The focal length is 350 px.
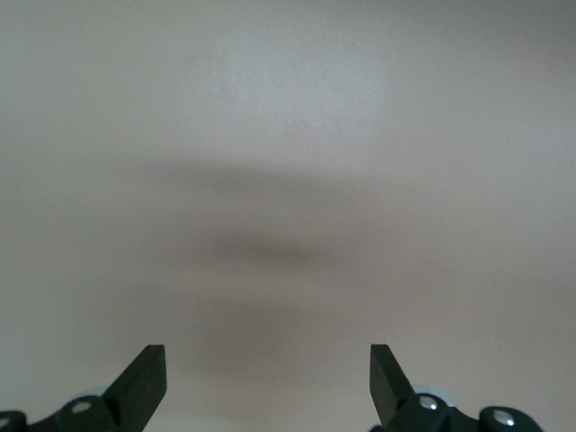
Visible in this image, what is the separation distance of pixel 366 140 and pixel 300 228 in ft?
0.437

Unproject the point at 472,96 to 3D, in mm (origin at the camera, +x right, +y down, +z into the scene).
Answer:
(209, -142, 400)

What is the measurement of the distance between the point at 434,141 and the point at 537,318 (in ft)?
0.953

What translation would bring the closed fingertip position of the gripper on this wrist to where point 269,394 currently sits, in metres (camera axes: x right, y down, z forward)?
(-0.021, 0.191, 0.339)

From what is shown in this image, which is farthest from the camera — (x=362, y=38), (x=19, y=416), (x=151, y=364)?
(x=362, y=38)

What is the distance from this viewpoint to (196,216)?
1.433 feet

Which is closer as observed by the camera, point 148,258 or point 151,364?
point 151,364

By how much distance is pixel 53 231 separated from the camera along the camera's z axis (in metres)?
0.438

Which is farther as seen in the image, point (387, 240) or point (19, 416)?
point (387, 240)

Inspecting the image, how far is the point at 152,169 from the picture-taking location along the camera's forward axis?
41.9cm

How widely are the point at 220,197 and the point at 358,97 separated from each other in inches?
7.94

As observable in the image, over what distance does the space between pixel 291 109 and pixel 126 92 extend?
190 millimetres

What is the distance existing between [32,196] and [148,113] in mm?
181

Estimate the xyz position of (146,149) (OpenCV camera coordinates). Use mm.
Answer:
(-172, -83, 413)

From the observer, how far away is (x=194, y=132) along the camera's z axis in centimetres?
40.9

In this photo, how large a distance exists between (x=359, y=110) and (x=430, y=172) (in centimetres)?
11.5

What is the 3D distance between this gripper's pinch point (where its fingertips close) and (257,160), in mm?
289

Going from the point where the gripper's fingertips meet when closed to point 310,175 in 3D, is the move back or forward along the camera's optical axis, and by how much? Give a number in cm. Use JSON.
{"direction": "forward", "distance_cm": 25.9}

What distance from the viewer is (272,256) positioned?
45.2cm

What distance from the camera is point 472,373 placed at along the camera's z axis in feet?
1.624

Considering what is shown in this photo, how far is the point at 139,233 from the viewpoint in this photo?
44.2cm

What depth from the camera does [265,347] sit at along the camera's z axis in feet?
1.590

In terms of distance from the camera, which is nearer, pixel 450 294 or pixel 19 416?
pixel 19 416

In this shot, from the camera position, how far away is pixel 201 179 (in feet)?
1.389

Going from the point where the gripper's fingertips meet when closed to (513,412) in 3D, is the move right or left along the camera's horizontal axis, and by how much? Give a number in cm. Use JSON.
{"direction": "right", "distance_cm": 7.2}

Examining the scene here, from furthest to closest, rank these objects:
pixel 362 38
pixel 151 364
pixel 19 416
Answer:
pixel 362 38, pixel 151 364, pixel 19 416

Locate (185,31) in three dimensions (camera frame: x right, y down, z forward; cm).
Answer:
(-11.7, -21.0, 38.6)
